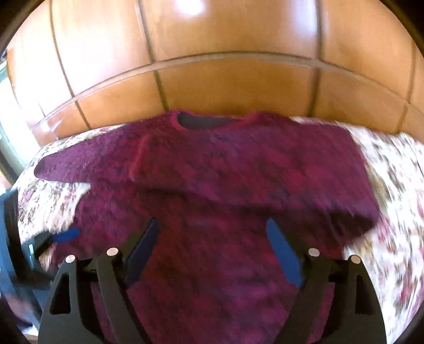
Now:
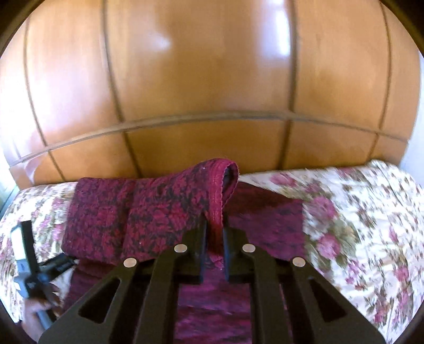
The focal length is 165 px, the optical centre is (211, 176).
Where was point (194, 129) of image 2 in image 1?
[225, 67]
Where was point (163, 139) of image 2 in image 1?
[193, 77]
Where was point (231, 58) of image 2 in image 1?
[259, 6]
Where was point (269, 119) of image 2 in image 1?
[299, 64]
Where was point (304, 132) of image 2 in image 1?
[334, 83]
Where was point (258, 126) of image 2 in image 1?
[288, 69]
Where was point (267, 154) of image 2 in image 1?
[298, 100]
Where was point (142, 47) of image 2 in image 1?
out of view
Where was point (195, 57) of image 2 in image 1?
[225, 4]
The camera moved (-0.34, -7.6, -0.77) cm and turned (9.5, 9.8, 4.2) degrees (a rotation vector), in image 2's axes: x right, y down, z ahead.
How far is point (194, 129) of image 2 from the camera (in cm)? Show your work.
Match in image 1: (225, 67)
Lens distortion: too large to triangulate
Estimated depth ≈ 31.7 cm
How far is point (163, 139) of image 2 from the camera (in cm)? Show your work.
Match in image 1: (193, 77)
Lens distortion: too large to triangulate
Estimated depth ≈ 32.8 cm
